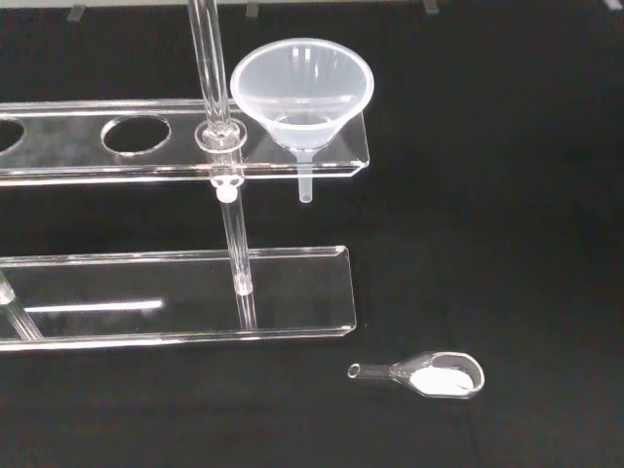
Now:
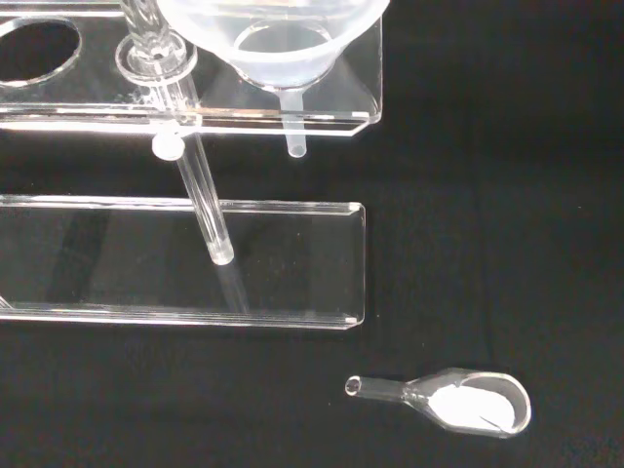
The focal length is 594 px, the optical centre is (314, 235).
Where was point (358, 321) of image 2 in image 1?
[351, 327]
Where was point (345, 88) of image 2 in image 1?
[341, 148]
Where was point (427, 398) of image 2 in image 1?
[409, 374]
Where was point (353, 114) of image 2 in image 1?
[351, 162]
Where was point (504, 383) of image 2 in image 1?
[463, 359]
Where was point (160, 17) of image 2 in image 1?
[226, 111]
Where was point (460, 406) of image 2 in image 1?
[432, 379]
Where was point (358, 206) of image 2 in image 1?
[343, 248]
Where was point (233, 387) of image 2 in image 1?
[262, 381]
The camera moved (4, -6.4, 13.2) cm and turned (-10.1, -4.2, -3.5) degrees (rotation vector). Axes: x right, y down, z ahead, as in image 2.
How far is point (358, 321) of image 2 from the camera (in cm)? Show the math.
Same point in image 1: (351, 327)
Lens distortion: small
Corrected for the turn = (351, 327) rotated by (10.1, 4.2, 3.5) degrees = (392, 225)
Disparity in y = 225 - 321 = -96 px
Pixels from centre = 225 - 235 = -10 px
Depth = (focal length * move down - pixels from centre * move ahead) / disparity = (594 * (-6.4) - (-10) * 13.2) / (-96) = (-3801.6 - (-132)) / (-96) = -3669.6 / (-96) = 38.2 cm
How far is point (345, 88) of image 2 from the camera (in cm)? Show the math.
Same point in image 1: (341, 148)
Lens distortion: small
Corrected for the turn = (341, 148) rotated by (10.1, 4.2, 3.5) degrees = (396, 39)
Disparity in x = 396 - 345 = 51 px
Pixels from centre = 396 - 314 = 82 px
Depth = (focal length * move right - pixels from centre * move ahead) / disparity = (594 * 4 - 82 * 13.2) / 51 = (2376 - 1082.4) / 51 = 1293.6 / 51 = 25.4 cm
